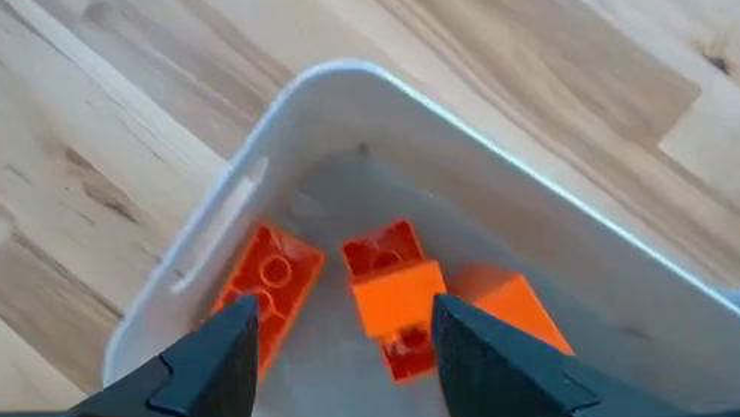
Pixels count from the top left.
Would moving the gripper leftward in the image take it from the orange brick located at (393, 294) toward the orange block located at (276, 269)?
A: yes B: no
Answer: A
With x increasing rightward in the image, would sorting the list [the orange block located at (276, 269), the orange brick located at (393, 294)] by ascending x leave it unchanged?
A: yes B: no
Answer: A
